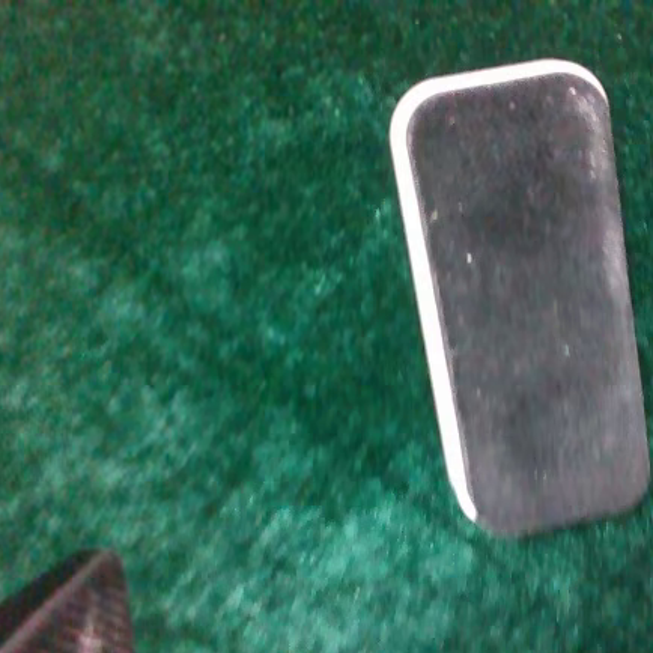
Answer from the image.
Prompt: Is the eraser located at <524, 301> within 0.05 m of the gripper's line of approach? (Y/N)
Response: Y

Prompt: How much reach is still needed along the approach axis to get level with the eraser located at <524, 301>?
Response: Along where the gripper points, the separation between its tips and the eraser located at <524, 301> is 135 mm.

